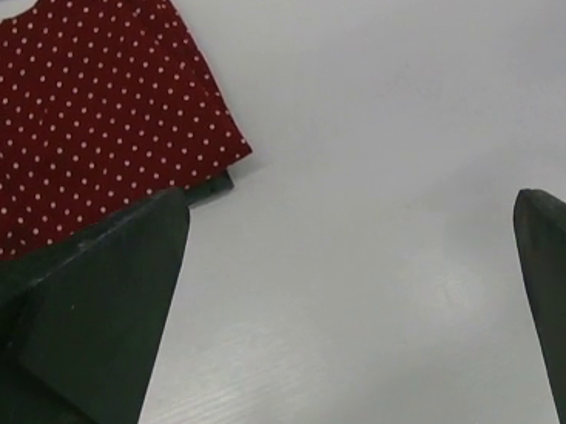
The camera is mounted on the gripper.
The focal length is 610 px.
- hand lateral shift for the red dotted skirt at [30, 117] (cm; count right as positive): -24.7
